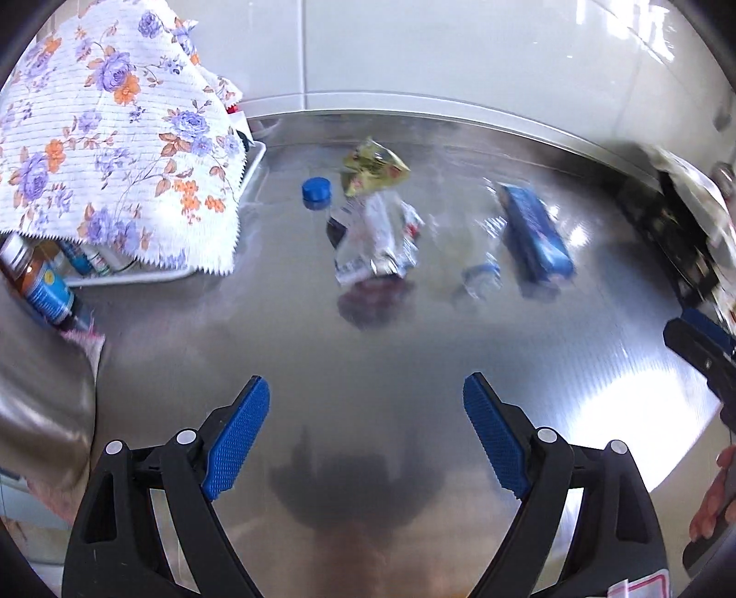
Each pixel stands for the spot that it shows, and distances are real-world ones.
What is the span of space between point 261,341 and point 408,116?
362mm

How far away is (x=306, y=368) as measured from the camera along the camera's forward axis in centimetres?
18.3

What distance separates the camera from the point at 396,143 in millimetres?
375

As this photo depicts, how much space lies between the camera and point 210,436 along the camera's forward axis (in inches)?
2.81

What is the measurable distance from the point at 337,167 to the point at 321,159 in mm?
32

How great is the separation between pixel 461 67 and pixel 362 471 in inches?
18.61

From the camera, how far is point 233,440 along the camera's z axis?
7.7 centimetres

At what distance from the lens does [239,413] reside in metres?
0.09

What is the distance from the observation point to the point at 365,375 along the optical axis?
0.597 ft

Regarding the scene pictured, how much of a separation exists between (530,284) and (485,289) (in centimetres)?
5.2

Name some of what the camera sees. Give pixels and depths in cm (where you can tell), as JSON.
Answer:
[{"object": "blue cap", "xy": [317, 192], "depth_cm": 27.4}, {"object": "blue carton box", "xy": [533, 233], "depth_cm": 23.6}, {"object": "crushed plastic bottle", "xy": [484, 278], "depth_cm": 20.1}, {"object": "floral cloth", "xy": [111, 138]}, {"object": "steel counter", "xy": [369, 348], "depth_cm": 19.3}, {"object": "brown bottle", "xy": [40, 285]}]

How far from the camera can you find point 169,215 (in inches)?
7.20

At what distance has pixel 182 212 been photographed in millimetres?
193

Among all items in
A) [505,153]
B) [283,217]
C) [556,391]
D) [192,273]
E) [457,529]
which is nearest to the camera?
[457,529]

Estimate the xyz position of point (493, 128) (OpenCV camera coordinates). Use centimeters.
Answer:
(20.1, -27.5, 35.3)

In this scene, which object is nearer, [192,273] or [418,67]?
[192,273]

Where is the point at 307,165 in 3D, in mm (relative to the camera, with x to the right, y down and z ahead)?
(-75, -173, 326)

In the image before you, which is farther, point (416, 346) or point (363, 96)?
point (363, 96)
